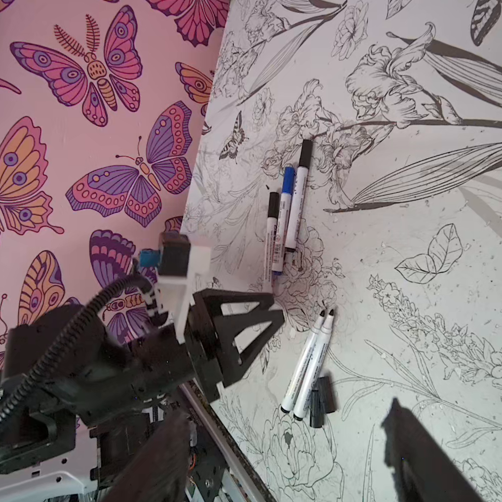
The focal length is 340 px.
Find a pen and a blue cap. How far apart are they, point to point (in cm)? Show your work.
Pen: pixel (314, 332), depth: about 38.8 cm
Blue cap: pixel (291, 171), depth: about 45.8 cm
Difference across the image: about 18.4 cm
Depth difference = 45.8 - 38.8 = 7.0 cm
Total distance = sqrt(difference across the image^2 + depth difference^2) = sqrt(18.4^2 + 7.0^2) = 19.7 cm
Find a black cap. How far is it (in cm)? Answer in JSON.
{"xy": [307, 142], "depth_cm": 44.3}
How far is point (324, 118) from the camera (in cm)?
43.7
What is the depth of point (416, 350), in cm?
30.6
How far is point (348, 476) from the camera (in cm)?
34.2
